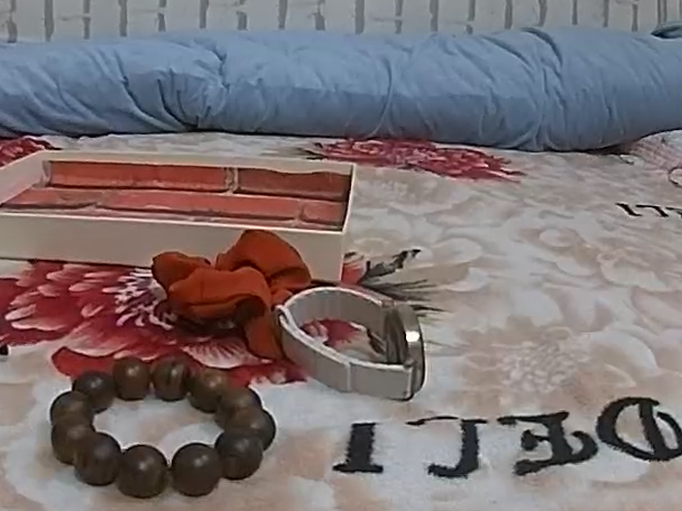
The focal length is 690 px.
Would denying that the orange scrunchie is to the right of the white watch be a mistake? No.
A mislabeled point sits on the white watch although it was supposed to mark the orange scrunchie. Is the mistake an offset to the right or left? Right.
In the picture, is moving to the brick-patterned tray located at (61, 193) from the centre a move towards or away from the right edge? Away from.
